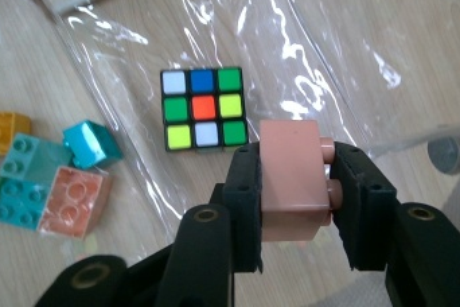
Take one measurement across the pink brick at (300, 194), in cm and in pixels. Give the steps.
True size ≈ 4.3 cm
Endpoints: (299, 119), (301, 239)
Apparent size = √((301 - 299)² + (239 - 119)²) = 120 px
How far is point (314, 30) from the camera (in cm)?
27.7
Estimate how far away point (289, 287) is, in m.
0.255
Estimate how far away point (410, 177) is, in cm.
28.2
